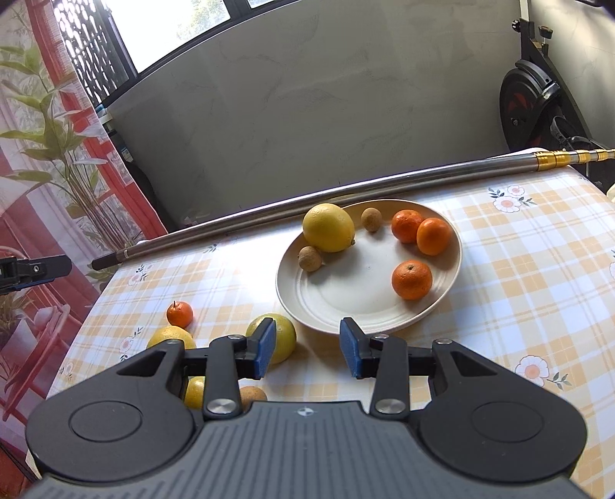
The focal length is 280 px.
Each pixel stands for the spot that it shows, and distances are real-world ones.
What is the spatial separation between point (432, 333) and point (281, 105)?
128.4cm

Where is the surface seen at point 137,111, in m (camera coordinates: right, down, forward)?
(-0.946, -0.796, 1.263)

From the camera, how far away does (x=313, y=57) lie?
1057 mm

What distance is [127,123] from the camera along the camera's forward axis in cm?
130.8

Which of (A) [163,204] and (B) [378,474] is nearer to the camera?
(B) [378,474]

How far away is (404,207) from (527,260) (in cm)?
16.1

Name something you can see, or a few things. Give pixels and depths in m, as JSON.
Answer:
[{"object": "pole", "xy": [346, 188], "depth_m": 0.405}, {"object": "worktop", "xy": [518, 291], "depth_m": 0.211}, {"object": "plate", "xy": [384, 307], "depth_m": 0.258}]

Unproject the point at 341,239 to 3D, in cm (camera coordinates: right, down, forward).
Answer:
(4.0, -1.6, 31.3)

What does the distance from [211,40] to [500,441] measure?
1.502 m

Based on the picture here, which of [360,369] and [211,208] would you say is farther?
[211,208]

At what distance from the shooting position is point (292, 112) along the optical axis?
124.4 cm

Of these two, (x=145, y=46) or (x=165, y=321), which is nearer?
(x=165, y=321)

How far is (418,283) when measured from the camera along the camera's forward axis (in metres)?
0.232

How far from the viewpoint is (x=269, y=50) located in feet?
3.434

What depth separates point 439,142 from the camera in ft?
4.042

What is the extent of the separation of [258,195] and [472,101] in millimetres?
1247

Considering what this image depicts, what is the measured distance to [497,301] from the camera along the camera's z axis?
0.705 feet

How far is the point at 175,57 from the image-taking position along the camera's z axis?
3.658 ft
